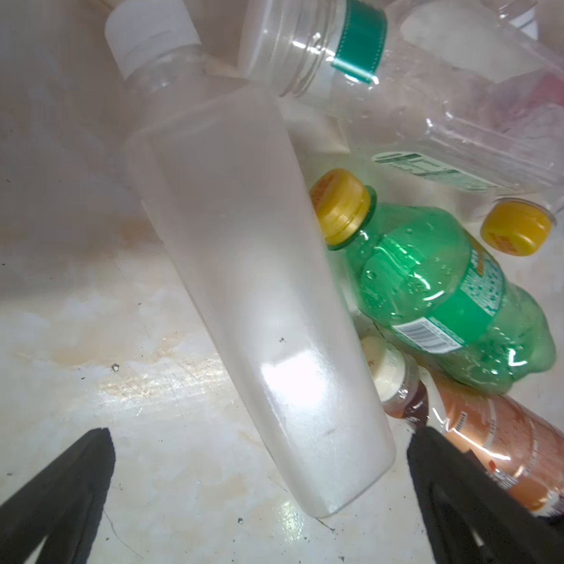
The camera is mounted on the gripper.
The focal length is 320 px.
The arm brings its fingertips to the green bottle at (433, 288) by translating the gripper 7.8 cm right, 1.8 cm up and 5.7 cm forward.
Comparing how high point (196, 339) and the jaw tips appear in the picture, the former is higher.
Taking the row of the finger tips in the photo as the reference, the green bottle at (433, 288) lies above it.
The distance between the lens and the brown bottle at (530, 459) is 18.6 cm.
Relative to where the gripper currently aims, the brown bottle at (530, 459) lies 16.2 cm right and 9.1 cm down.
